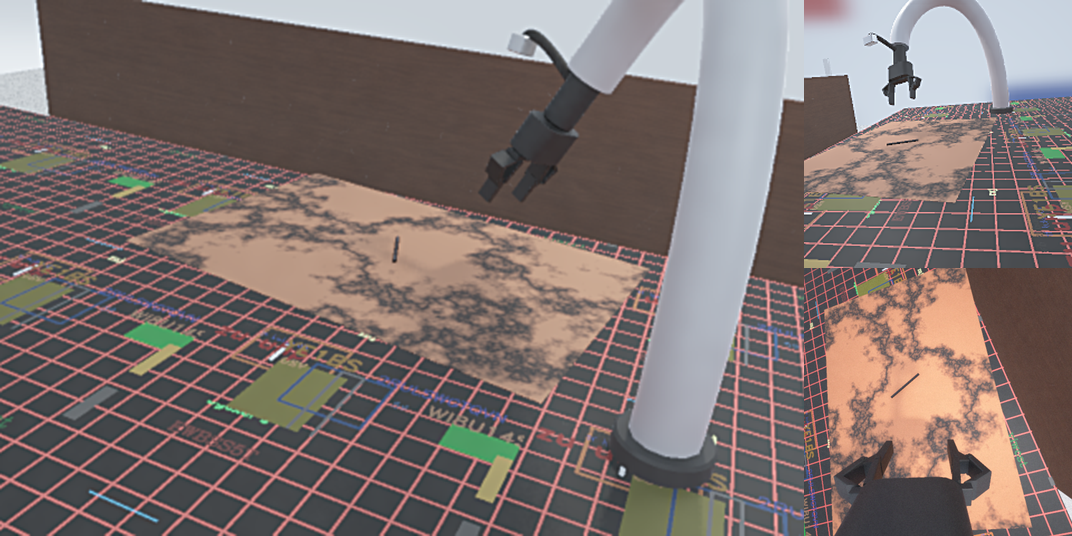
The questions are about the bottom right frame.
Of point column 996, row 424 and point column 960, row 313, the one with the larger depth is point column 960, row 313.
The image puts point column 1064, row 476 at a depth of 660 mm.
Seen from the camera, point column 1048, row 326 lies at a depth of 462 mm.
The camera sees point column 865, row 425 at a depth of 295 mm.
By my estimate, point column 873, row 440 is 287 mm from the camera.
The straight-line distance between point column 996, row 424 and point column 1048, row 326 is 483 mm.
Relative to the camera, point column 951, row 402 sits at a depth of 268 mm.
